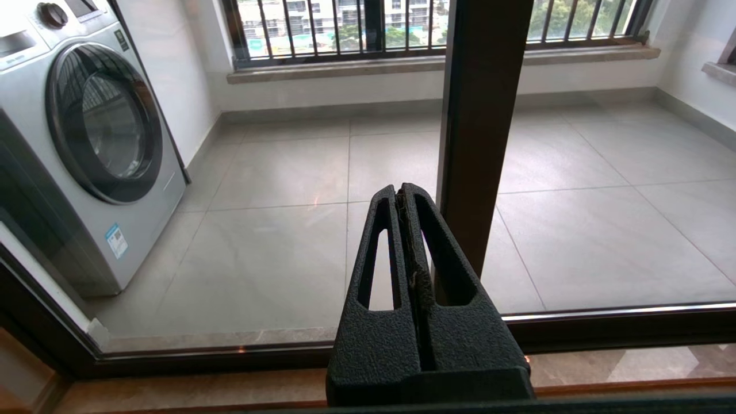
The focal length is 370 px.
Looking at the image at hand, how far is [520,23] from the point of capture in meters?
0.44

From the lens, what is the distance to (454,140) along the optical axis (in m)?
0.51

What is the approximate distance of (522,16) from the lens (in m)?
0.44

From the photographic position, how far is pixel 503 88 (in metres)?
0.48
